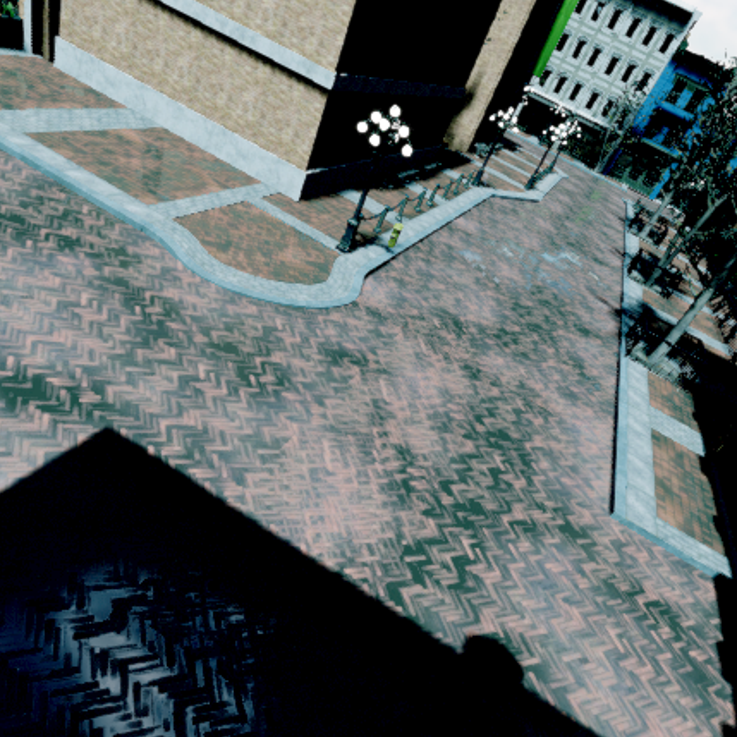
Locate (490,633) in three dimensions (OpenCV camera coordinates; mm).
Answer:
(1628, 3530, 7023)

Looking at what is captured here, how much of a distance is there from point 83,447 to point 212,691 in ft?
11.7

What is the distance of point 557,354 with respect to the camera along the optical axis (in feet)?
50.8

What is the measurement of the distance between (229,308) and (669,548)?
9567 mm

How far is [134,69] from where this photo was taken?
695 inches

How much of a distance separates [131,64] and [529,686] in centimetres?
1953

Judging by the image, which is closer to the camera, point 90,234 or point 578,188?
point 90,234

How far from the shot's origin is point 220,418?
8461mm

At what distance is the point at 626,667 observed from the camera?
24.2 feet

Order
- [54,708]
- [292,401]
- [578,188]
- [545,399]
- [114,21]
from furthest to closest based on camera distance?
[578,188] → [114,21] → [545,399] → [292,401] → [54,708]

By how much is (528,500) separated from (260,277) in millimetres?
7434

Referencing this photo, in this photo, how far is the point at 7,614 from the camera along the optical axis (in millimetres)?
5153

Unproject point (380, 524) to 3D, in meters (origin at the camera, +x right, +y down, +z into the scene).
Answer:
(0.18, 2.31, 7.88)

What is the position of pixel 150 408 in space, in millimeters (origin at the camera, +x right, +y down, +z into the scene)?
(-3213, 606, 8085)

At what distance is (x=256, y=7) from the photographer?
15.6 metres

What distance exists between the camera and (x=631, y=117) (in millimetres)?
53494

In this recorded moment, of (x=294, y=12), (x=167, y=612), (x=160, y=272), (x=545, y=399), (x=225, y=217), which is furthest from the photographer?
(x=294, y=12)

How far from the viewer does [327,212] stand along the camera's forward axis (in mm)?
17349

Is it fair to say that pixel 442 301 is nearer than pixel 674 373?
Yes

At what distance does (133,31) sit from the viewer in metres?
17.2

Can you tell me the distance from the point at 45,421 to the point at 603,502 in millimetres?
9597

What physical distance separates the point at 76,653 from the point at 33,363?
450 cm

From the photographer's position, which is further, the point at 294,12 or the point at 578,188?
the point at 578,188
